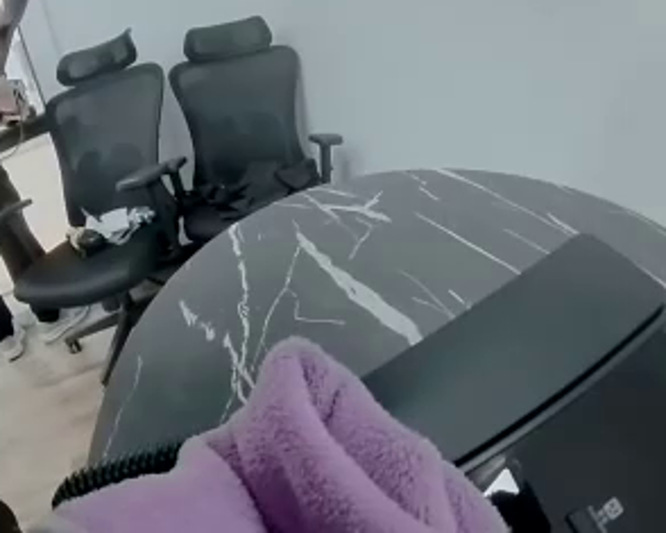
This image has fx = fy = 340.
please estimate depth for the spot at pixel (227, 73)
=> The camera is 1345 millimetres from the spot at pixel (227, 73).
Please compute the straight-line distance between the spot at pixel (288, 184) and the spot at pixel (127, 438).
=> Around 1185 millimetres, point to point.
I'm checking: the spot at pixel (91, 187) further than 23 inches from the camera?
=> Yes
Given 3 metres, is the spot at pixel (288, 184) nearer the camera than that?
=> Yes
